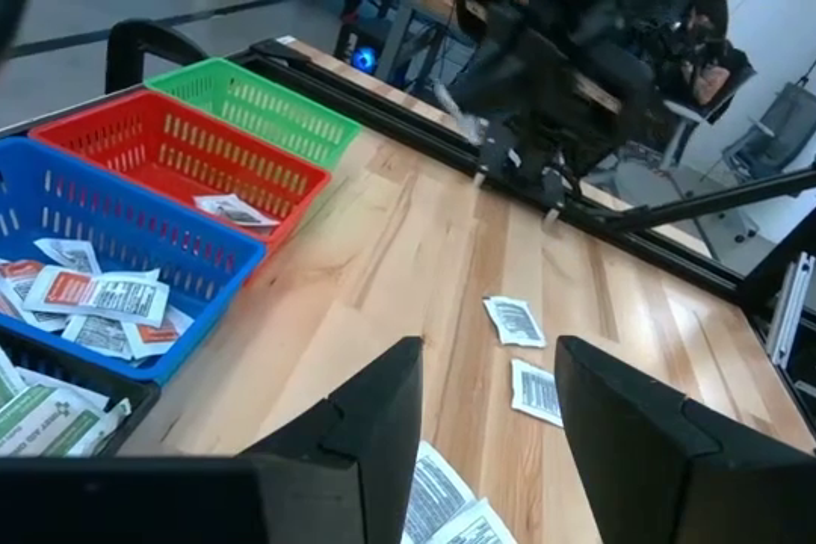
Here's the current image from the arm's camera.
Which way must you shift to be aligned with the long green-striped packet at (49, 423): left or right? Left.
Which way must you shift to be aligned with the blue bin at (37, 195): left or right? Left.
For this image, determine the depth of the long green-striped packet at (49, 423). About 18.7cm.
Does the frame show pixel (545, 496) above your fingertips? No.
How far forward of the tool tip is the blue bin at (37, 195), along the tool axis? About 18.6cm.
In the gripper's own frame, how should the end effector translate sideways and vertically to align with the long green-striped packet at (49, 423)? 16.4cm left and 6.2cm down.
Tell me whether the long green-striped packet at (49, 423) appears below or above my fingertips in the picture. Below.
